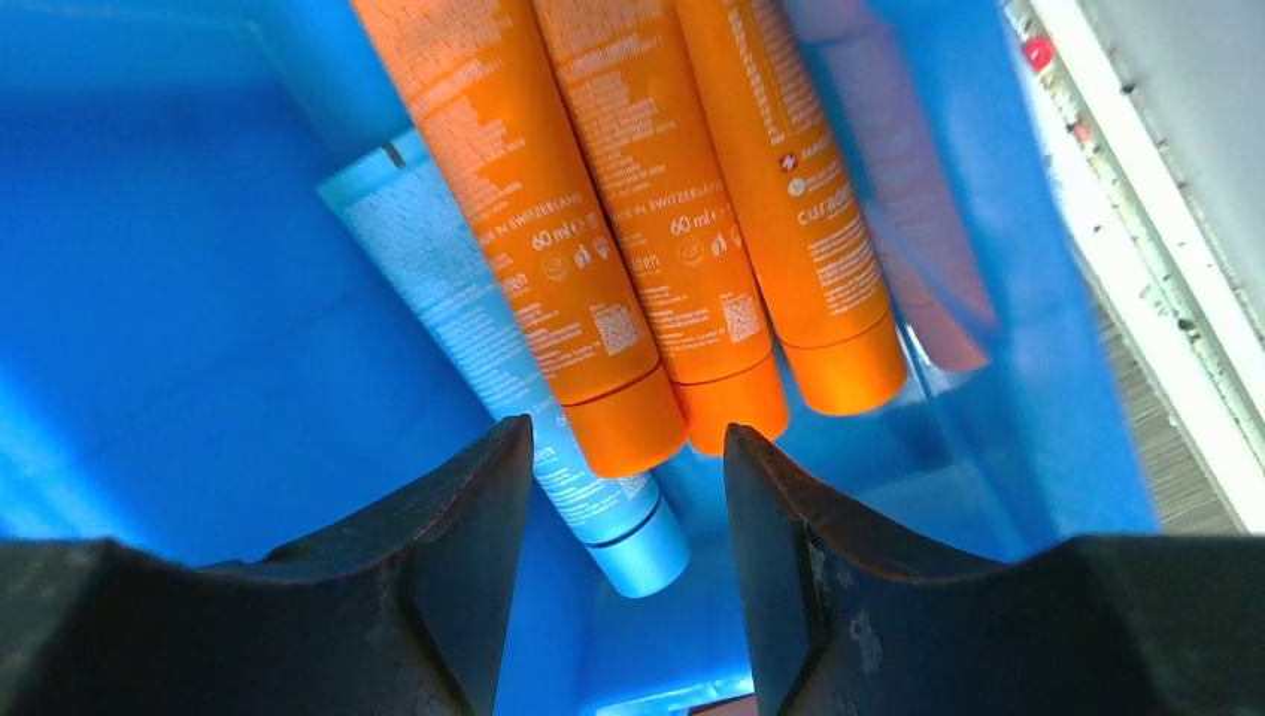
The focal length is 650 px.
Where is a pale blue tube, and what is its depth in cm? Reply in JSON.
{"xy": [388, 197], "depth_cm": 17.4}
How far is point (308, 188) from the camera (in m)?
0.17
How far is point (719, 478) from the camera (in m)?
0.21
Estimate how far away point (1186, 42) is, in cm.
17.7
